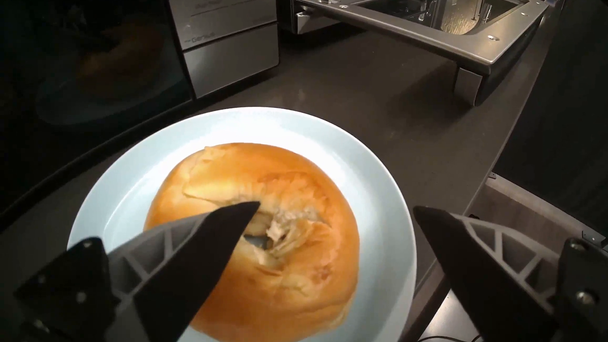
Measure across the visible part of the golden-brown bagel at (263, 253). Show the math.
Actual size ≈ 9.0 cm
Edges: (211, 146), (305, 338)
Size in pixels = sqrt((305 - 211)^2 + (338 - 146)^2) = 214 px
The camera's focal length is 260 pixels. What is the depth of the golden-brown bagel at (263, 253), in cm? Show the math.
Depth = focal length * actual size / size in pixels = 260 * 9.0 / 214 = 10.9 cm
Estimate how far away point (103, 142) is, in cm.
15.5
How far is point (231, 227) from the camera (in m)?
0.09
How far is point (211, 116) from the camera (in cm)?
17.4
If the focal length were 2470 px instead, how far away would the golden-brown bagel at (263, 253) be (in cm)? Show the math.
Depth = focal length * actual size / size in pixels = 2470 * 9.0 / 214 = 103.9 cm
